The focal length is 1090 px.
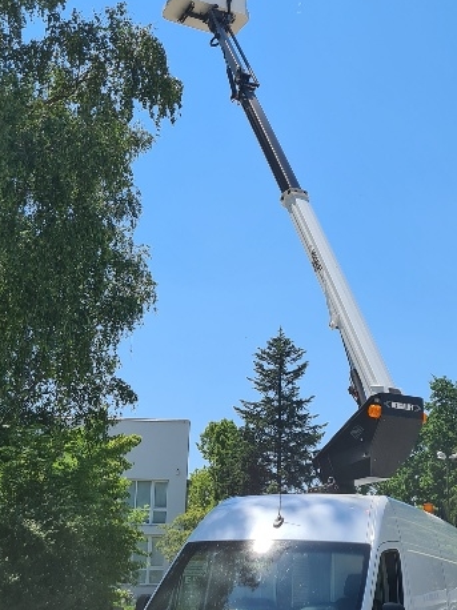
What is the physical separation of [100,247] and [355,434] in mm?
4134

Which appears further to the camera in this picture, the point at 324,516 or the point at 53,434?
the point at 53,434

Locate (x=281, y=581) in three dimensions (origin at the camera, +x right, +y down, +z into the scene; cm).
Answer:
(38, 198, 778)

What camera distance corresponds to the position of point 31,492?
20.9 m

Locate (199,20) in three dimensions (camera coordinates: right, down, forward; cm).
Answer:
(-48, -470, 1798)

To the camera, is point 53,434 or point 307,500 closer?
point 307,500

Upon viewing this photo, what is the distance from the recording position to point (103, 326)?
608 inches

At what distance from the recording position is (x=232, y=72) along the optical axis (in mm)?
17550

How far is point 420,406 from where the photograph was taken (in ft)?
46.0

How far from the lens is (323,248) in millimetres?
16572

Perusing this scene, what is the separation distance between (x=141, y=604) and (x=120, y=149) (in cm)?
794

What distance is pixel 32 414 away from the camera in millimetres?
16618

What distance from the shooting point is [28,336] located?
13737 millimetres

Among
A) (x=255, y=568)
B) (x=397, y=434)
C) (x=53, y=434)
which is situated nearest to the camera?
(x=255, y=568)

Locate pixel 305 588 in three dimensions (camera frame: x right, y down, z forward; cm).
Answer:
(55, 200, 767)

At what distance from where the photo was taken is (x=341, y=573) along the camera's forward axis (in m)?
7.69

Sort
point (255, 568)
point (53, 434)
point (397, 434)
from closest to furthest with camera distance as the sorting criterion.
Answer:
1. point (255, 568)
2. point (397, 434)
3. point (53, 434)

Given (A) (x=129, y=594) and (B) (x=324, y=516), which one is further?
(A) (x=129, y=594)

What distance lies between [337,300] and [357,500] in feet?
25.6

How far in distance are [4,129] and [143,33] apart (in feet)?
14.6

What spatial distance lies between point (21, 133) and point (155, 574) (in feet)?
153

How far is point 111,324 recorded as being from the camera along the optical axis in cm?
1544

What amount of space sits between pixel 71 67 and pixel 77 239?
11.7ft
